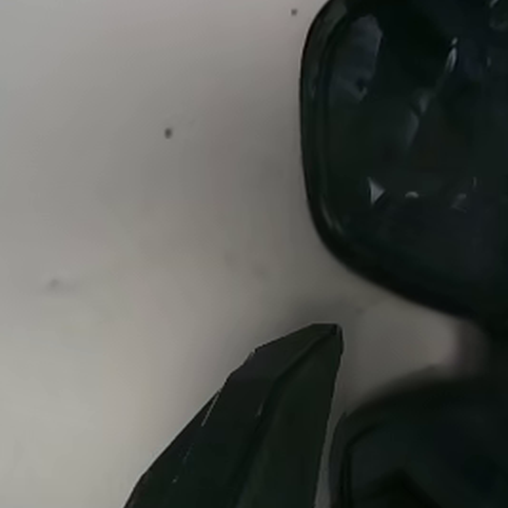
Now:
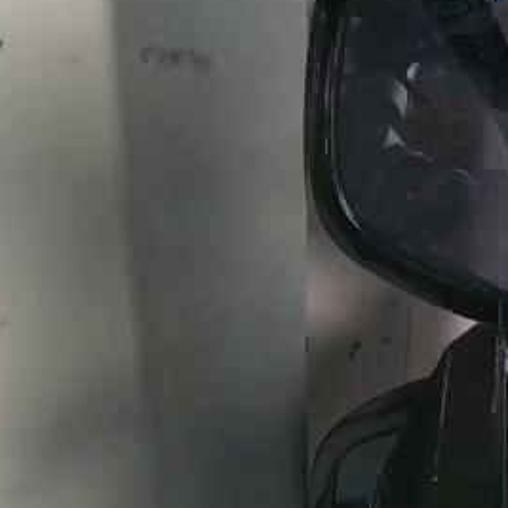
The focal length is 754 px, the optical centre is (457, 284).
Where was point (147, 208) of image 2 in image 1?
out of view
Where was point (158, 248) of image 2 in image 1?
out of view
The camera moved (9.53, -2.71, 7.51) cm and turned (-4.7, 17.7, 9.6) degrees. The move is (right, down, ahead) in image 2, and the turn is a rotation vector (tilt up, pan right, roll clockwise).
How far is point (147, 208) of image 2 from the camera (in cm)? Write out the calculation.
In image 1: out of view, so can't triangulate
Estimated depth ≈ 11.6 cm
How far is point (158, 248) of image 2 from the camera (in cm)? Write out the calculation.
In image 1: out of view, so can't triangulate
Estimated depth ≈ 11.6 cm
